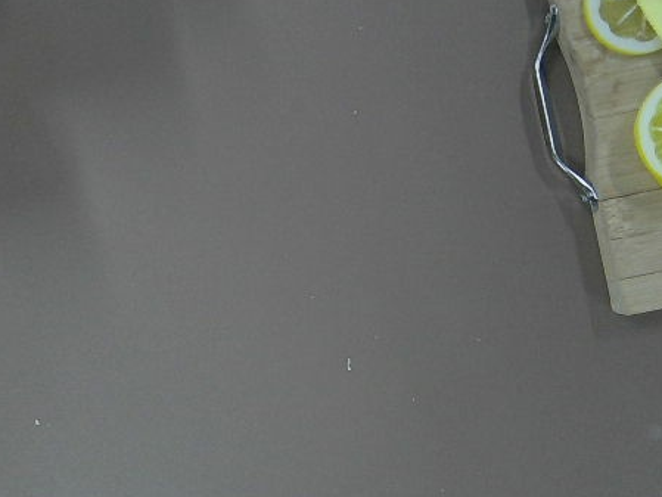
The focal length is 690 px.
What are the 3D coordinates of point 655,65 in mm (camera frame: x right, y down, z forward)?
(176, -100, 384)

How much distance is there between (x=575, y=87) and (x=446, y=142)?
3.03 inches

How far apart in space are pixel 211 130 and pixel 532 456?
0.263 meters

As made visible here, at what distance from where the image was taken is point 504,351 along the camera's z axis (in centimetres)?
39.7

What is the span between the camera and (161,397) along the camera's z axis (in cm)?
39.6

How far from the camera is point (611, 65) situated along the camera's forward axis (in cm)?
38.4

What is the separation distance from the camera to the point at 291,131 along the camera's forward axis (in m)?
0.398

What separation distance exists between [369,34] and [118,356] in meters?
0.237

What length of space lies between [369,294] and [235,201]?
0.095m

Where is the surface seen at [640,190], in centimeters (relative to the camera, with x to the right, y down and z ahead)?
(16.8, -3.1, 38.4)

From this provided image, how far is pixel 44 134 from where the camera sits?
39.7cm

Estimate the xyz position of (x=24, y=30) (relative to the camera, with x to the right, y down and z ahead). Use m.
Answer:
(-0.181, -0.129, 0.397)

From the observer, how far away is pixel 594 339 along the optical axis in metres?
0.397

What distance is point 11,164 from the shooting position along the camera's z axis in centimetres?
39.7

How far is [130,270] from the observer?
0.397 meters

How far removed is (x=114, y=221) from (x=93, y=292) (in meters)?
0.043

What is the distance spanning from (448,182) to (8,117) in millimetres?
261

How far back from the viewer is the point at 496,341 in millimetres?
397
